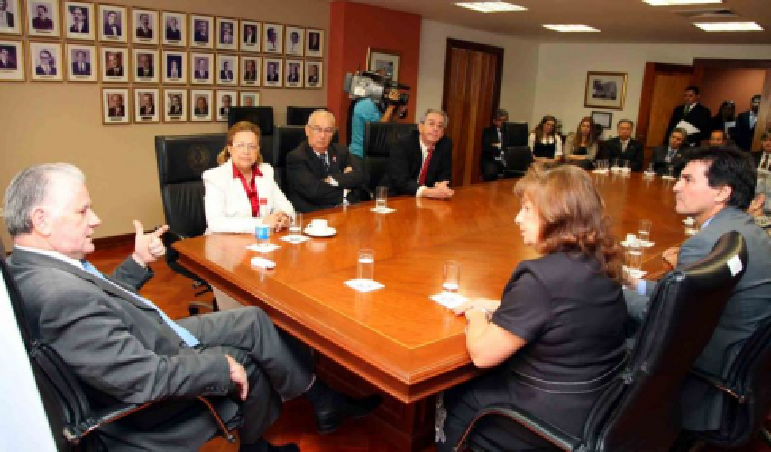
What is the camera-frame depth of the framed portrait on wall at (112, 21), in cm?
443.8
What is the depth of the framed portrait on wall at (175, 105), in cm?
499.0
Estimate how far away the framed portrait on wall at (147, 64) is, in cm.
470.9
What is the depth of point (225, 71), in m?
5.31
